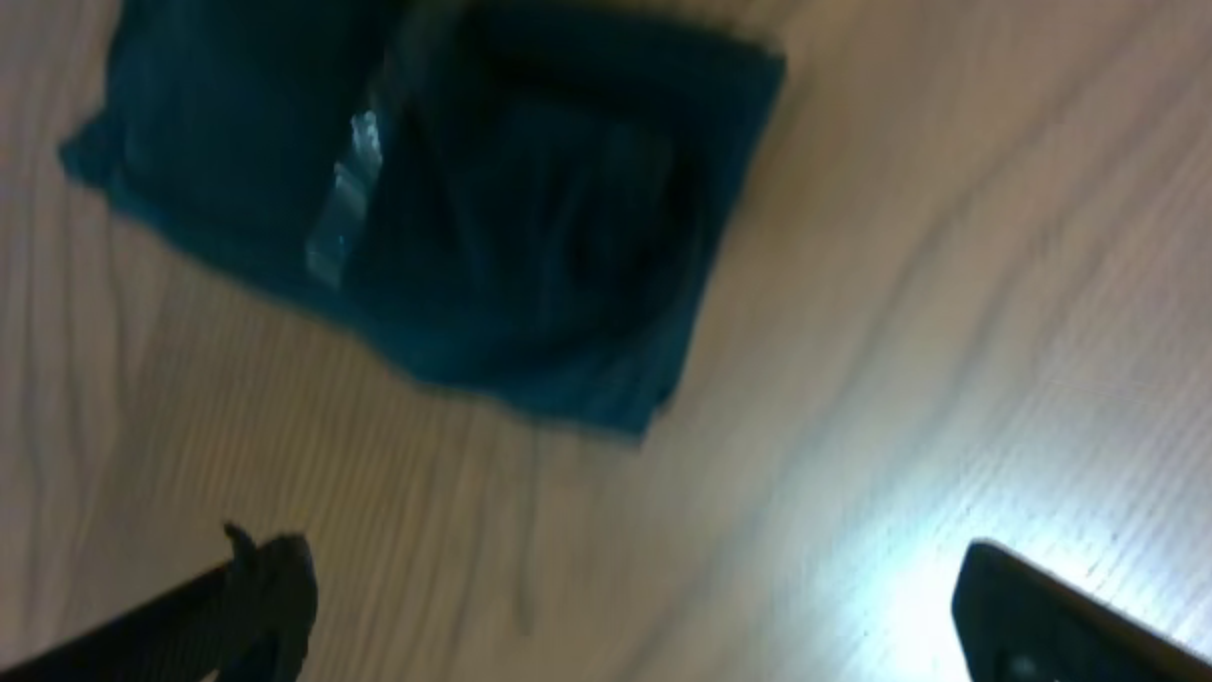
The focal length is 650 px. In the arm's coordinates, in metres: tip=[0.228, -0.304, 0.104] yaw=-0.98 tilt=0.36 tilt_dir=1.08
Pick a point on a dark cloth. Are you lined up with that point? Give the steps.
Dark cloth: at (571, 147)
Spot straight below the gripper: (698, 423)
Error right in the image ≈ -0.037 m
Error up in the image ≈ 0.084 m
Image right, in the arm's axes = (cos(yaw), sin(yaw)) = (cos(-0.98), sin(-0.98)) = (0.557, -0.830)
Image up, in the arm's axes = (-sin(yaw), cos(yaw)) = (0.830, 0.557)
Move = error right × image right + error up × image up = -0.037 × (0.557, -0.830) + 0.084 × (0.830, 0.557) = (0.049, 0.077) m
Goal = tip + move = (0.228, -0.304) + (0.049, 0.077) = (0.277, -0.227) m
Length of the move = √(0.049² + 0.077²) = 0.091 m
Lined up (within 0.02 m)? 0.091 ≥ 0.02, so no
